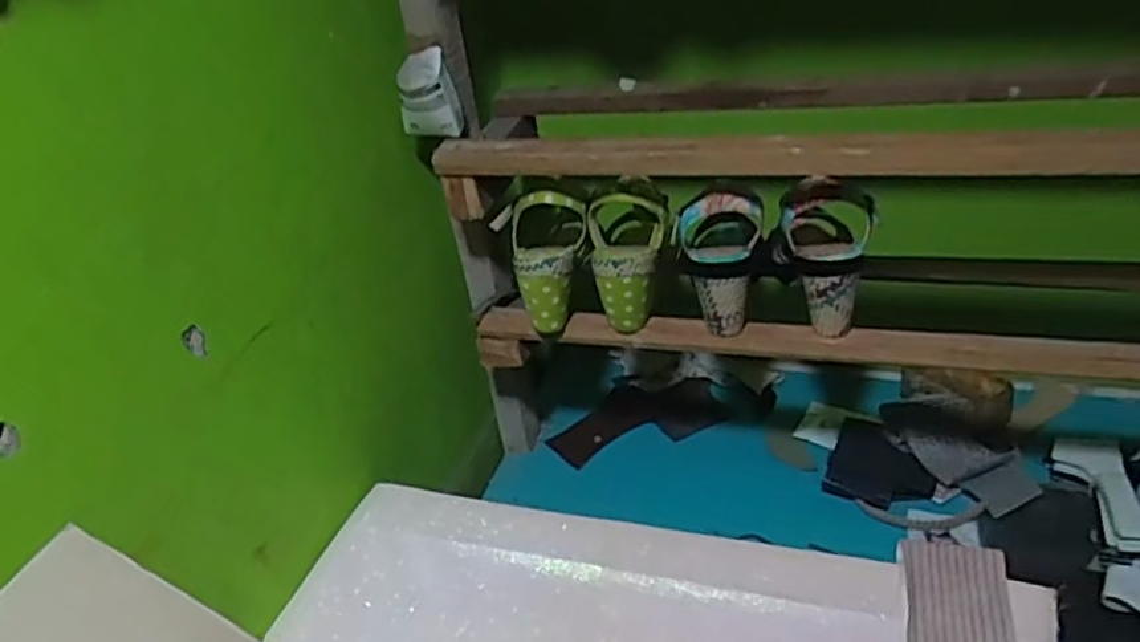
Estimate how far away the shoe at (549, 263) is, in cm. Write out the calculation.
Opposite edges: (548, 189), (548, 336)
Physical span parallel to the image plane ≈ 15.0 cm
Span in the image = 336 − 189 = 147 px
Focal length ≈ 820 px
Depth = focal length × physical span / span in the image = 820 × 15.0 / 147 = 83.7 cm
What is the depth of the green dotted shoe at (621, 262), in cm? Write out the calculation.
Opposite edges: (640, 196), (613, 330)
Physical span parallel to the image plane ≈ 13.8 cm
Span in the image = √((640 − 613)² + (330 − 196)²) = 137 px
Depth = focal length × physical span / span in the image = 820 × 13.8 / 137 = 82.6 cm
